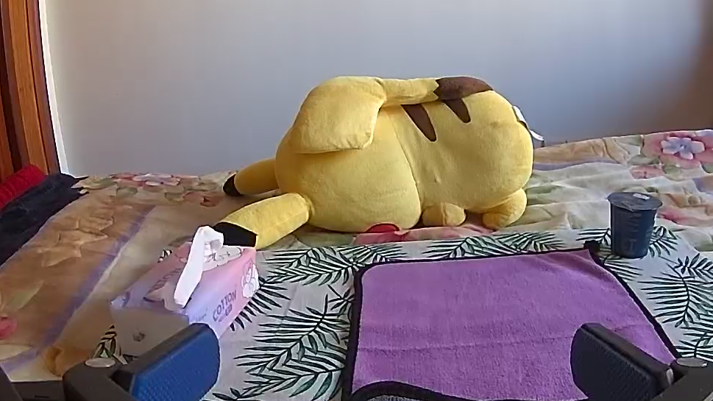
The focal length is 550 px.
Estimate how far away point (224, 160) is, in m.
1.790
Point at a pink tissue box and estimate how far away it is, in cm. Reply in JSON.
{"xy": [142, 317], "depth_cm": 42.8}
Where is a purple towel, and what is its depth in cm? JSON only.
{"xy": [457, 334], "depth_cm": 47.0}
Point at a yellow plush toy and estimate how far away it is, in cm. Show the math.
Location: (371, 151)
Edge pixels: (366, 77), (378, 224)
Span in pixels = sqrt((378 - 366)^2 + (224 - 77)^2) = 147 px
Real span ≈ 21.1 cm
Depth = focal length * real span / span in pixels = 550 * 21.1 / 147 = 78.9 cm
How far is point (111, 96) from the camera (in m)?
1.689
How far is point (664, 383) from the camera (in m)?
0.091
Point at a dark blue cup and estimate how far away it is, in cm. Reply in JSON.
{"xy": [633, 211], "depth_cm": 59.2}
